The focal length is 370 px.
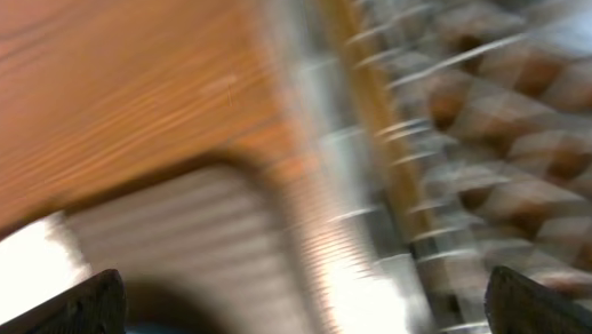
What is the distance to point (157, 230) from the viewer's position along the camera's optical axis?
0.321 metres

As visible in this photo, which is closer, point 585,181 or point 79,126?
point 585,181

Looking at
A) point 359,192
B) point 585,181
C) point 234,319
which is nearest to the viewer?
point 359,192

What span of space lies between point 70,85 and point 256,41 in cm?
17.9

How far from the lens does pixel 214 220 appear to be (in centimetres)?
30.3

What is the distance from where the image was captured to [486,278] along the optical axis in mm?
248

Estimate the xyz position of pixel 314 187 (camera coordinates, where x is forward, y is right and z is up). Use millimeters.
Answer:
(274, 14, -15)

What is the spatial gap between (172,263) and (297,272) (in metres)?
0.114

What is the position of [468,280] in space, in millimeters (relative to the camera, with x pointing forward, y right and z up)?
(252, 118, -78)

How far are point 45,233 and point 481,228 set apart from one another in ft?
1.252

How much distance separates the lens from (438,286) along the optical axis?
0.259m

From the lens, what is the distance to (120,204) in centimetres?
32.6

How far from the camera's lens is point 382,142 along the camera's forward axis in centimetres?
24.1

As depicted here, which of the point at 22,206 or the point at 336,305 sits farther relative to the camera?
the point at 22,206

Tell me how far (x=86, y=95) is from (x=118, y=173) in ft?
0.238

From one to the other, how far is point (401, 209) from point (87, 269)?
29.7 centimetres

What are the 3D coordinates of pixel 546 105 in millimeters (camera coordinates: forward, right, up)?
(222, 152, 37)

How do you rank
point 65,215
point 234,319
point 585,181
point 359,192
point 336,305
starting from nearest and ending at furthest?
point 359,192 < point 585,181 < point 336,305 < point 234,319 < point 65,215

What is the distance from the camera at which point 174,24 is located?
0.284 m

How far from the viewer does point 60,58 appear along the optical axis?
1.053ft

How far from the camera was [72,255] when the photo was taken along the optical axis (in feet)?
1.160

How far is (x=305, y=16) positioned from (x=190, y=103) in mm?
117

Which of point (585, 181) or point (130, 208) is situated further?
point (130, 208)
